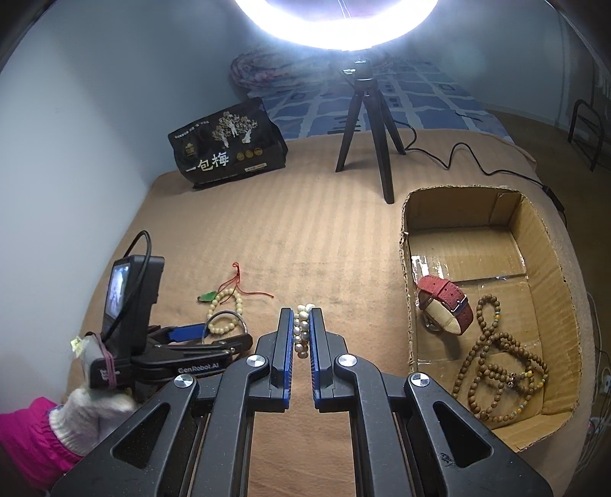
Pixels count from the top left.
Give me the depth of the spot at pixel (144, 196). In centimeters, please. Digits only. 59.5
Give me the depth of the spot at pixel (165, 196). In centimeters, please. Digits only. 55.7
Give me the depth of the spot at pixel (161, 93). In centimeters, please. Digits only. 56.7
Give me the depth of the spot at pixel (259, 174). In centimeters, please. Digits only. 46.4
Give me the depth of the spot at pixel (153, 112). In centimeters, please. Digits only. 56.1
Give me the depth of the spot at pixel (140, 289). In centimeters, please. Digits only. 14.6
please estimate depth for the spot at pixel (428, 96)
In centimeters, please. Digits only. 53.8
